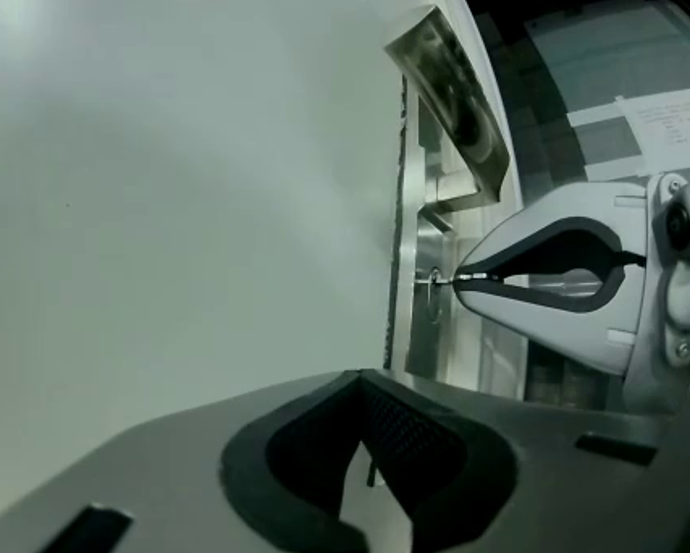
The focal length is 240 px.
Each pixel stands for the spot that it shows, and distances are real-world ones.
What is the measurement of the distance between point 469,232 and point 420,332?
11.3cm

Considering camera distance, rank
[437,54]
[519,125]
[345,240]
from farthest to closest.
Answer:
1. [519,125]
2. [345,240]
3. [437,54]

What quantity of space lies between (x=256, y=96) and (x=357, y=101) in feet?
0.244

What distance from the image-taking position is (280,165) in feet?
0.316

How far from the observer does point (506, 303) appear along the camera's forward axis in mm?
119

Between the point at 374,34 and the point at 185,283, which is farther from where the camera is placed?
the point at 374,34

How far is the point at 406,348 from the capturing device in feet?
0.480

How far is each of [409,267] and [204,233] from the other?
4.61 inches

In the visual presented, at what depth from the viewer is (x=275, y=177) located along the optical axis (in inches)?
3.74

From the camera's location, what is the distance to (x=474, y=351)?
0.637ft

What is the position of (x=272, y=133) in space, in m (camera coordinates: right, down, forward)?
(-0.032, -0.061, 0.093)

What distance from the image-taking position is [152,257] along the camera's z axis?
0.065m

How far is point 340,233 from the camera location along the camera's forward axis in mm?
121

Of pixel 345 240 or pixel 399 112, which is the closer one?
pixel 345 240

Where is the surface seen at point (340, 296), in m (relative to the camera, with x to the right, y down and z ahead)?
(-0.002, 0.010, 0.121)

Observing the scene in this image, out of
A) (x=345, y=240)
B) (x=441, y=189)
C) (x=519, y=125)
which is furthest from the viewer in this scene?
(x=519, y=125)

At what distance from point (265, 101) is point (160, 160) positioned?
0.175ft

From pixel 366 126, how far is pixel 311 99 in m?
0.044

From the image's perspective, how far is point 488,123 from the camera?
95mm

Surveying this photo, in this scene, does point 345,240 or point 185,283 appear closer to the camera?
point 185,283

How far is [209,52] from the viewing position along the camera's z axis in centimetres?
6.9

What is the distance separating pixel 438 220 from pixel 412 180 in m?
0.036

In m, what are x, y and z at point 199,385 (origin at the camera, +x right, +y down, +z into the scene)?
(-0.049, 0.037, 0.074)
